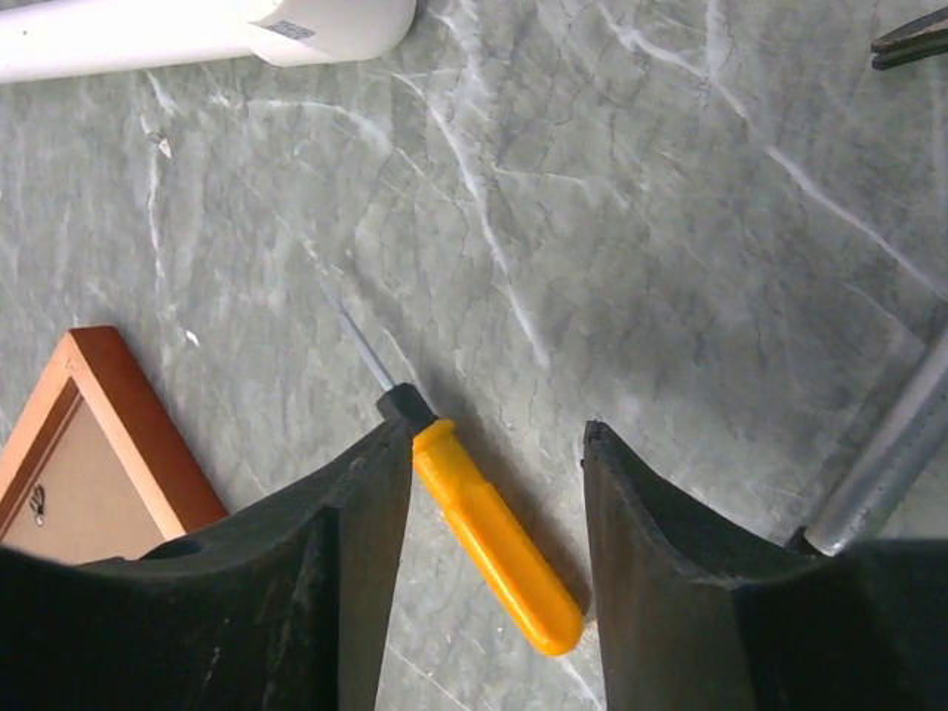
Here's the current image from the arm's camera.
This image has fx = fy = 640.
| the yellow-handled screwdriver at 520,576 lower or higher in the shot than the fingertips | lower |
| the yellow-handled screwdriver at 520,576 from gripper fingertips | 0.053 m |
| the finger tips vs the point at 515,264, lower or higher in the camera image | lower |
